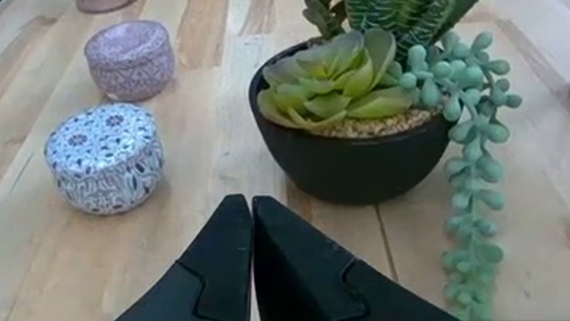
The segment joining the surface at column 65, row 43 and the surface at column 145, row 167 has a length of 25cm.
The distance separating the surface at column 184, row 119 and the surface at column 353, row 291 is roughly 29cm.
The range from the camera to the surface at column 340, row 75 is 23cm.
The distance from the camera to the surface at column 145, row 167 is 27cm.
Judging by eye, the surface at column 184, row 119 is 34cm from the camera.
The distance between the camera and the surface at column 353, row 291 comes out to 7cm.
The range from the camera to the surface at column 65, row 43 is 45cm.
